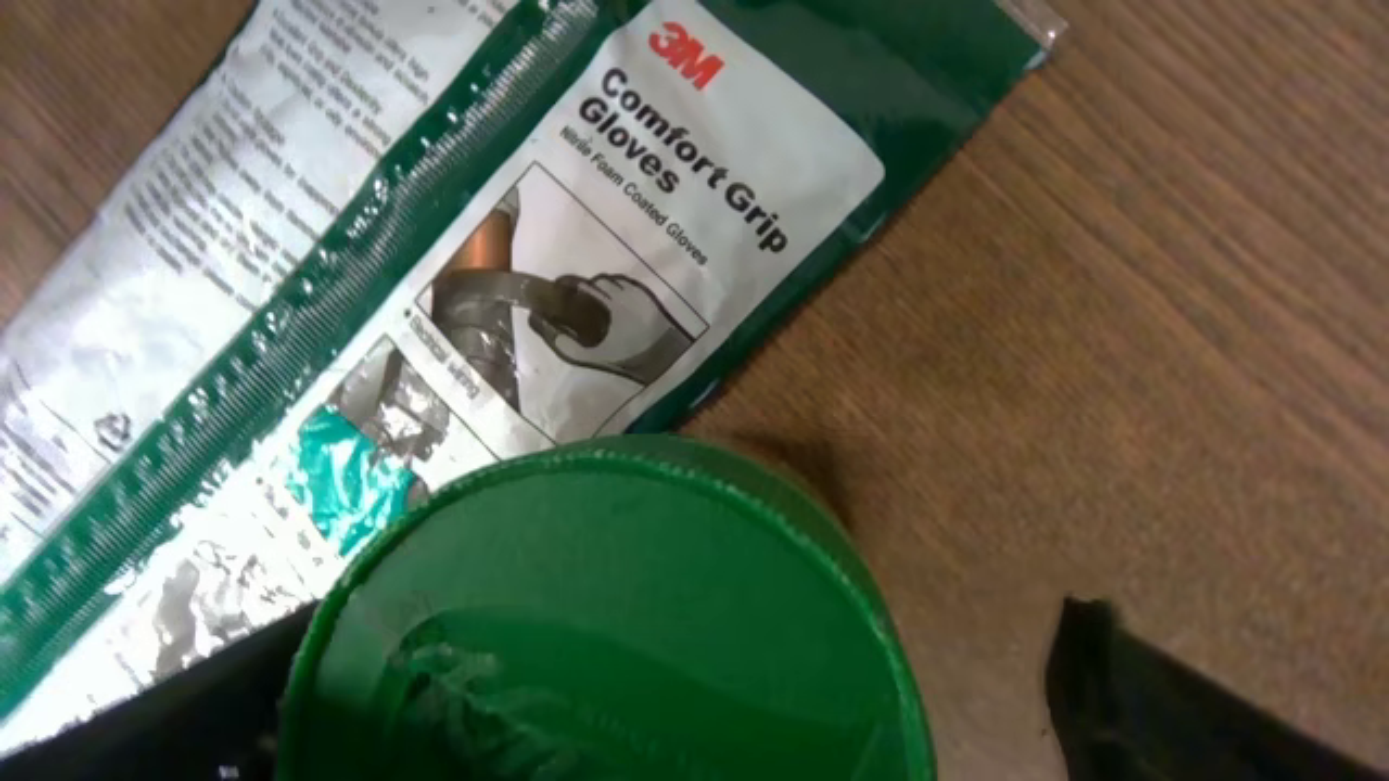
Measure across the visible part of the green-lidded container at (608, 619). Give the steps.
Physical span: about 5.5 cm
Opposite edges: (320, 608), (884, 608)
Span in the image = 884 - 320 = 564 px
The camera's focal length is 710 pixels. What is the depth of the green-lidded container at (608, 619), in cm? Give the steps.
Distance from the camera = focal length * physical span / span in the image = 710 * 5.5 / 564 = 6.9 cm
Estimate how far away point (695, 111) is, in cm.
14.2
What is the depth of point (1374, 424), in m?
0.133
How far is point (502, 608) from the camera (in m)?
0.068
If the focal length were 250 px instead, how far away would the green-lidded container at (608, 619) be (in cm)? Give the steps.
Distance from the camera = focal length * physical span / span in the image = 250 * 5.5 / 564 = 2.4 cm
